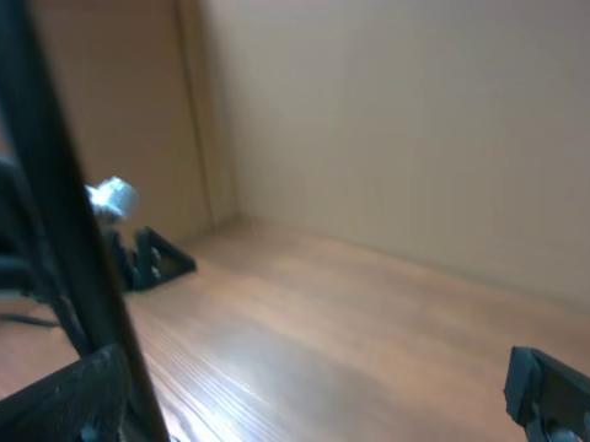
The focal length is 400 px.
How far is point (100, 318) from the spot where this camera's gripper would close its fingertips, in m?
0.127

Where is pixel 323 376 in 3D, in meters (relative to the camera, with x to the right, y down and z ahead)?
(0.052, 0.270, 0.689)

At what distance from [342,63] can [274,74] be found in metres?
0.214

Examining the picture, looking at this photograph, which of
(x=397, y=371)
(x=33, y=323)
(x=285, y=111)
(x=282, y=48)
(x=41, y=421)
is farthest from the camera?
(x=285, y=111)

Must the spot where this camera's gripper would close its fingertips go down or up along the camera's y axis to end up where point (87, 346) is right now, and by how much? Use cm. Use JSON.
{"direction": "down", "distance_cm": 2.3}

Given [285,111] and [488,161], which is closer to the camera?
[488,161]

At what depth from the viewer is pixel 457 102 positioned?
79.6cm

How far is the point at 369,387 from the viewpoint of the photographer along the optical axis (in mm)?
659

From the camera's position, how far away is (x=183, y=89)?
1.122 metres

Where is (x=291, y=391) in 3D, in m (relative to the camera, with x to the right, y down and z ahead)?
(-0.003, 0.283, 0.665)

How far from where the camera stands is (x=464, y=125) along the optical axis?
0.806 metres

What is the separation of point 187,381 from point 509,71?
812 millimetres

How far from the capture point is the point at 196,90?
1.152m

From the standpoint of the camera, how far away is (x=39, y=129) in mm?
145

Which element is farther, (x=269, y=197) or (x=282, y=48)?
(x=269, y=197)

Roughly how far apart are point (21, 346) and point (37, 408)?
925 millimetres

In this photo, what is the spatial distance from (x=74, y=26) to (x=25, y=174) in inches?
36.64

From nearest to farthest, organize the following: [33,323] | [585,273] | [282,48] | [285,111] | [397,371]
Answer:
[397,371], [585,273], [33,323], [282,48], [285,111]

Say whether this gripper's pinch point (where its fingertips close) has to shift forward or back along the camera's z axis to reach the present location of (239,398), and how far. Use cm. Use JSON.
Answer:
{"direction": "forward", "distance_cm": 56.7}

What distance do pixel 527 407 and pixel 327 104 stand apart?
973 millimetres

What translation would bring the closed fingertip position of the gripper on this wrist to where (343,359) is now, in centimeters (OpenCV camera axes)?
(8.3, 21.7, 62.7)

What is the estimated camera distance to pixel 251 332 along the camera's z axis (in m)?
0.807

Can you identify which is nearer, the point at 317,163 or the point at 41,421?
the point at 41,421

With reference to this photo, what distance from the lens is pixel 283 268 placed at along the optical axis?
1.017 meters

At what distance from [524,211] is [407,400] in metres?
0.460

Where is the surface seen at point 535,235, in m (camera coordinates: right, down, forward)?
(0.505, 0.030, 0.797)

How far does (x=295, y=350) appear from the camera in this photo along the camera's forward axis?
2.462 ft
